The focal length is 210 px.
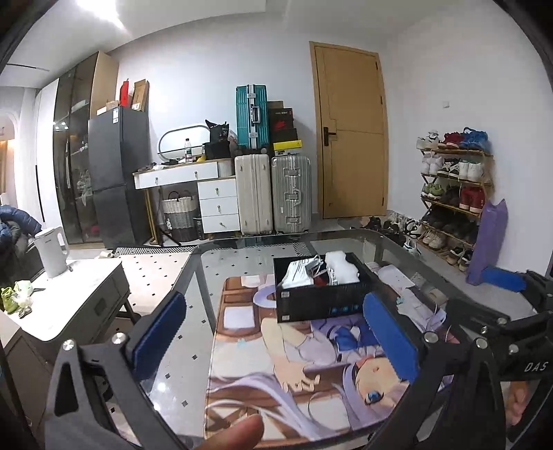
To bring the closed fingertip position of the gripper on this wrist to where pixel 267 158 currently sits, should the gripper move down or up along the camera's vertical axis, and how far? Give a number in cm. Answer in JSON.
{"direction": "up", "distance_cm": 63.8}

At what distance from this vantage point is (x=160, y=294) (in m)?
1.119

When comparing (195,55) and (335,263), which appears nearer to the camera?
(335,263)

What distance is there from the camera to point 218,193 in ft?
5.855

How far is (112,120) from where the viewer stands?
1.370 meters

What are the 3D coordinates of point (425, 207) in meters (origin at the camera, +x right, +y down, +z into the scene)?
(1.521, -0.235, 1.739)

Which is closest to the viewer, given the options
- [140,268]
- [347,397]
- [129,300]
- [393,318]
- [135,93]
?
[393,318]

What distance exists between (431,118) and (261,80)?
1.785 metres

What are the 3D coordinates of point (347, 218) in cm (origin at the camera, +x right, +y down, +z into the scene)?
(85.5, -14.1, 240.3)

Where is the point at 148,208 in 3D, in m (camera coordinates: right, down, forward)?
(-1.272, -0.217, 1.862)

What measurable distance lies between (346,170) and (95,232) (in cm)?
299.8

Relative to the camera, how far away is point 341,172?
2.283 meters

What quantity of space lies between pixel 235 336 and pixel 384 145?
103.92 inches

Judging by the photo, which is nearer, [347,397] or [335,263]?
[347,397]

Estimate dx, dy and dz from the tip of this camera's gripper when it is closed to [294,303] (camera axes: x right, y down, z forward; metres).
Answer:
(0.032, 0.086, 0.205)

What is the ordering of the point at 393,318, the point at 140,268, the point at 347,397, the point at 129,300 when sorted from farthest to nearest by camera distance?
the point at 140,268, the point at 129,300, the point at 347,397, the point at 393,318

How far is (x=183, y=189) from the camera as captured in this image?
2050 millimetres

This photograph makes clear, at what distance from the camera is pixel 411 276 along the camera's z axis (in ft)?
1.450

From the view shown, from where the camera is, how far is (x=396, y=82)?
1.698 metres

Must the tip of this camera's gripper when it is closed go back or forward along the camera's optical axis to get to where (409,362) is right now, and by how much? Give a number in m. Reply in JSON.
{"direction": "back", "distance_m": 0.074}

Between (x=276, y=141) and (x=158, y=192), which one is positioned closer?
(x=276, y=141)

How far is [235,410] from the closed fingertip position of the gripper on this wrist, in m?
0.198

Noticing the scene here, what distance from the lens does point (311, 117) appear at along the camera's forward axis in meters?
2.056

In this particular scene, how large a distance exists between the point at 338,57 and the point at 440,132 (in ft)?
4.781

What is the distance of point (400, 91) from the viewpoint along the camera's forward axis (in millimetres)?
1697

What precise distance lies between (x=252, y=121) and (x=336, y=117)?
41.09 inches

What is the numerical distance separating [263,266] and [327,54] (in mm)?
2550
